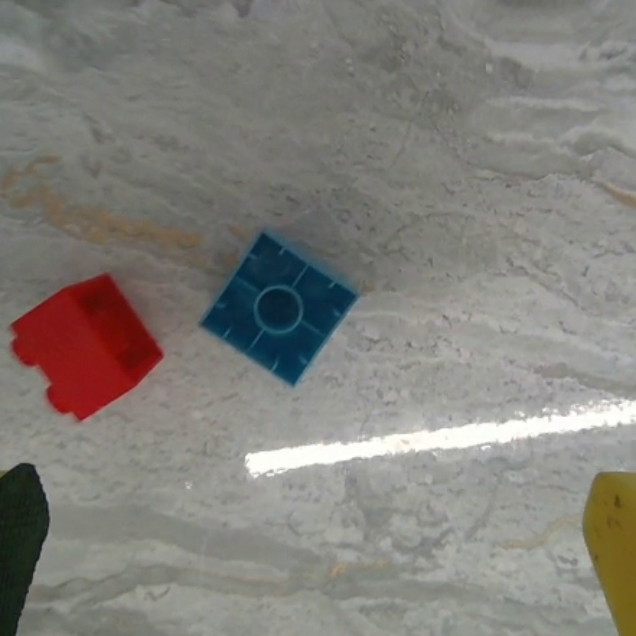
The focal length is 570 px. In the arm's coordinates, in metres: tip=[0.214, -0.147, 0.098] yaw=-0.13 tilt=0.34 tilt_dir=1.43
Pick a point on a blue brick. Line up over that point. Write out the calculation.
Blue brick: at (280, 307)
Going straight down, the gripper lands at: (309, 373)
Gap right in the picture ≈ -0.007 m
Gap up in the picture ≈ 0.024 m
Picture right, in the arm's axes = (cos(yaw), sin(yaw)) = (cos(-0.13), sin(-0.13)) = (0.992, -0.130)
Picture up, in the arm's axes = (-sin(yaw), cos(yaw)) = (0.130, 0.992)
Move = gap right × picture right + gap up × picture up = -0.007 × (0.992, -0.130) + 0.024 × (0.130, 0.992) = (-0.004, 0.025) m
Target = tip + move = (0.214, -0.147) + (-0.004, 0.025) = (0.210, -0.122) m
Length of the move = √((-0.004)² + 0.025²) = 0.025 m
Lined up to begin with (within 0.02 m)? 0.025 ≥ 0.02, so no
